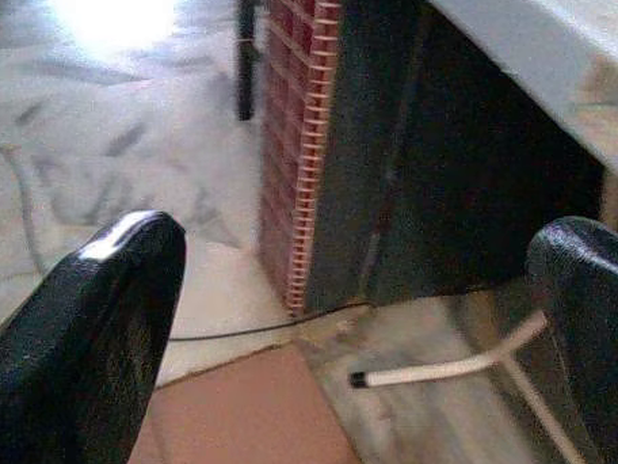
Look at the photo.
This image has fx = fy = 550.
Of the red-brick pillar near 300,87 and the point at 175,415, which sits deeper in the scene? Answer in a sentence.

For the red-brick pillar near 300,87 versus the point at 175,415, the deeper object is the point at 175,415.

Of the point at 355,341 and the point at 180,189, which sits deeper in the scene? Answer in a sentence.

For the point at 355,341 versus the point at 180,189, the deeper object is the point at 180,189.

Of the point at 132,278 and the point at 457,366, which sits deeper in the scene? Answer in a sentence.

For the point at 132,278 versus the point at 457,366, the deeper object is the point at 457,366.

